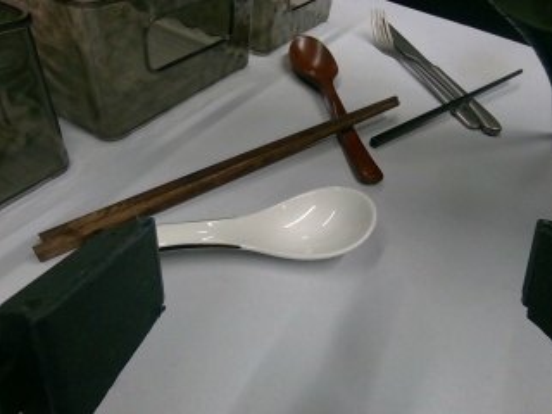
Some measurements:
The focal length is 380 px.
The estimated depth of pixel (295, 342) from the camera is 15.7cm.
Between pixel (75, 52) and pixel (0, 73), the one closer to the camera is pixel (0, 73).
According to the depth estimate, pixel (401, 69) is 35.7cm from the camera.
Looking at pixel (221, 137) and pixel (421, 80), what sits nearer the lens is pixel (221, 137).
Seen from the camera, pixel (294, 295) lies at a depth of 17.3cm.
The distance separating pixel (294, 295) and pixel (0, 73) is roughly 15.2cm.
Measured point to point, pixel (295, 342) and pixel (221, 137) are 14.3cm apart.
